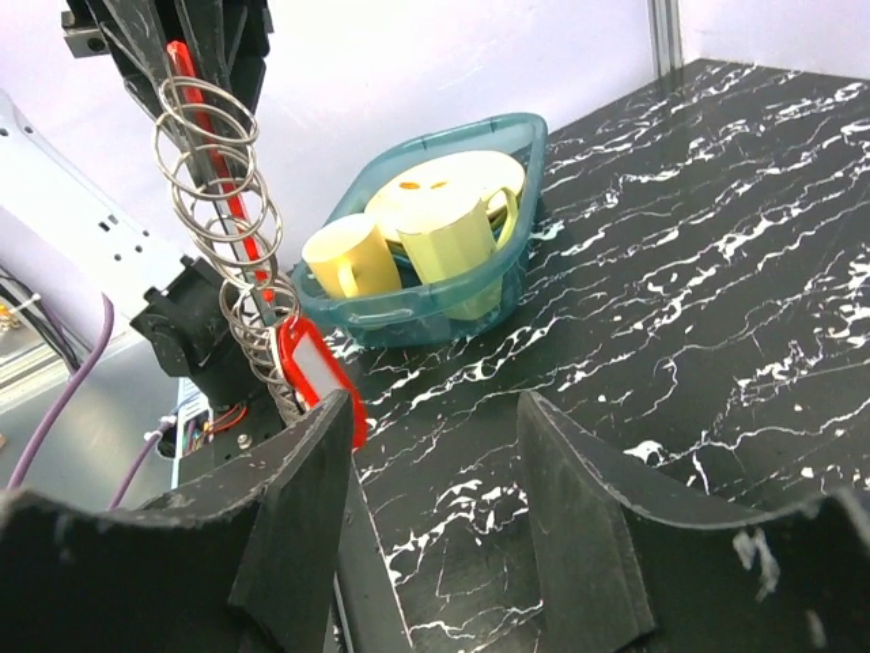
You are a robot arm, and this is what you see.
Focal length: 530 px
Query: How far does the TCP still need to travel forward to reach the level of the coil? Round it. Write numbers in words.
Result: Eight centimetres.
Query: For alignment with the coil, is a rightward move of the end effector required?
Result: No.
